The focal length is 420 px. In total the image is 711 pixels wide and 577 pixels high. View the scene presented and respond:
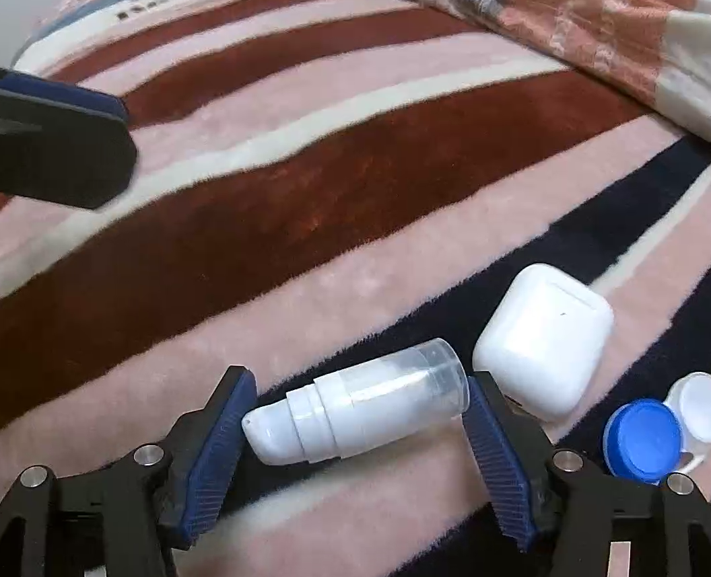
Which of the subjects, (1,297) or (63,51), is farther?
(63,51)

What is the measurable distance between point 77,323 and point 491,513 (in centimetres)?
16.2

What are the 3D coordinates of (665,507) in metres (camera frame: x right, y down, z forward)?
(0.061, 0.044, 0.056)

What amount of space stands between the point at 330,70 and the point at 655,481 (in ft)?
0.893

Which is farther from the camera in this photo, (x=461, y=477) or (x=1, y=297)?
(x=1, y=297)

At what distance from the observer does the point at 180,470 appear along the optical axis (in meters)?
0.073

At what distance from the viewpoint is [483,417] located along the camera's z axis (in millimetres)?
98

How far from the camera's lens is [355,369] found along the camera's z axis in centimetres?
11.4

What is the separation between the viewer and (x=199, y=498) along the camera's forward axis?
2.78 inches

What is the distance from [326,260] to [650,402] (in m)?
0.129

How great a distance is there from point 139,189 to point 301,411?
14.2 cm

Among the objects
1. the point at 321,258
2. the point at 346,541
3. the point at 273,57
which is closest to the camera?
the point at 346,541

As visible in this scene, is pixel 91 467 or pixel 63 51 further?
pixel 63 51

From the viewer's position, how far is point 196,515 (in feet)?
0.222

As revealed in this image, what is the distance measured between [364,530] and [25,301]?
165 mm

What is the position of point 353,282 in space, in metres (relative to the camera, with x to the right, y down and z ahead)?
(-0.001, -0.002, 0.150)

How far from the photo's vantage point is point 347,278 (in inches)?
5.95

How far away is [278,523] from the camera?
105 millimetres

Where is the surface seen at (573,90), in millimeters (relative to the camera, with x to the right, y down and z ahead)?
(159, -142, 245)

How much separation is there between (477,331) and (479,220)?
5.3 centimetres

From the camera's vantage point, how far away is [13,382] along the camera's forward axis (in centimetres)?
12.0

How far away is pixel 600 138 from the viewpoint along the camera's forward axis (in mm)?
211

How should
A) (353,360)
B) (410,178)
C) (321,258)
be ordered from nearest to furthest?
(353,360) → (321,258) → (410,178)
